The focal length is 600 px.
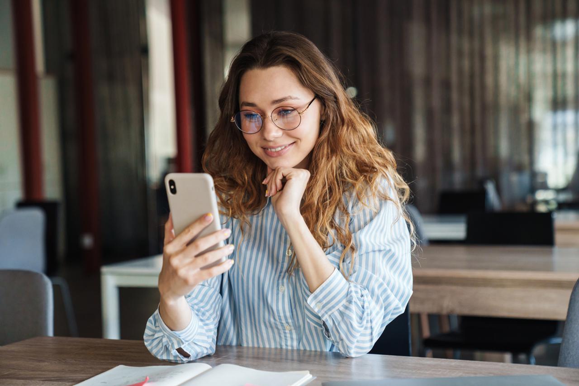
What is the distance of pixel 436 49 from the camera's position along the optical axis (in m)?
6.57

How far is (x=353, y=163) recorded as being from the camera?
1504 millimetres

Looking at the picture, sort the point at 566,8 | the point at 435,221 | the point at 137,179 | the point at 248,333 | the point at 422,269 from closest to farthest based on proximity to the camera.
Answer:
1. the point at 248,333
2. the point at 422,269
3. the point at 435,221
4. the point at 566,8
5. the point at 137,179

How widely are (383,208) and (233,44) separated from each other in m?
6.32

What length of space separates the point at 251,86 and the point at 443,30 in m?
5.57

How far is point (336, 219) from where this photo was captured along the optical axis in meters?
1.41

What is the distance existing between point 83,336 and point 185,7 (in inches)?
174

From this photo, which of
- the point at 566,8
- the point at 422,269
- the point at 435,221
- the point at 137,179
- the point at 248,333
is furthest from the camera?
the point at 137,179

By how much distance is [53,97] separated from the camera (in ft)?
24.7

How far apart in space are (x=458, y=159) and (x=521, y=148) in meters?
0.65

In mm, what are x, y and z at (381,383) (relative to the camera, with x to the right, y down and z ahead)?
(152, 316, 1005)

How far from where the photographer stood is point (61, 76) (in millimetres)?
7441

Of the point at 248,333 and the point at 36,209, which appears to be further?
the point at 36,209

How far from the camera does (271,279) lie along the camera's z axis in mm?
1419

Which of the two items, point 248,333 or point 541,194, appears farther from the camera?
point 541,194

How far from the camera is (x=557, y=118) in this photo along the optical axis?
6.24 meters

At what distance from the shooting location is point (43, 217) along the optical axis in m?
3.94

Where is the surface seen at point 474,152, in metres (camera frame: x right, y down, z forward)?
(2.00, -0.43, 6.52)

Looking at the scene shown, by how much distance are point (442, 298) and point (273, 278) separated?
0.99m

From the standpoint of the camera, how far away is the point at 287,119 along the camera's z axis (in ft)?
4.69

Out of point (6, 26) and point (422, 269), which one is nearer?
point (422, 269)

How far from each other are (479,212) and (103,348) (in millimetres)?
2129

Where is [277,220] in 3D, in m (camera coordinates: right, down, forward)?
(-0.03, 0.07, 1.49)
